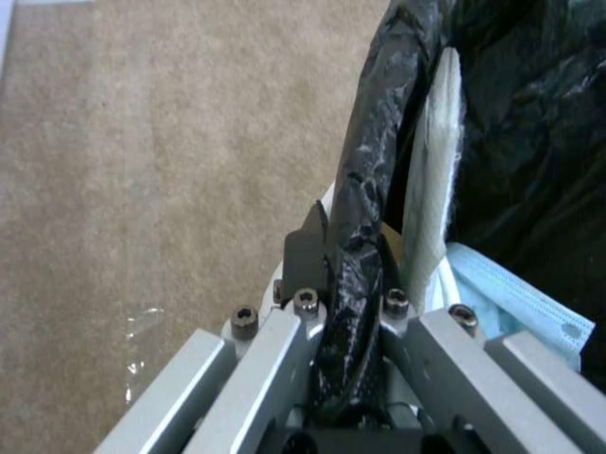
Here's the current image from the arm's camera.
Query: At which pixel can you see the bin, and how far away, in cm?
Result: (367, 190), 11.0 centimetres
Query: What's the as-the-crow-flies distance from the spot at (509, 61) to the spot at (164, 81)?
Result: 61.3 centimetres
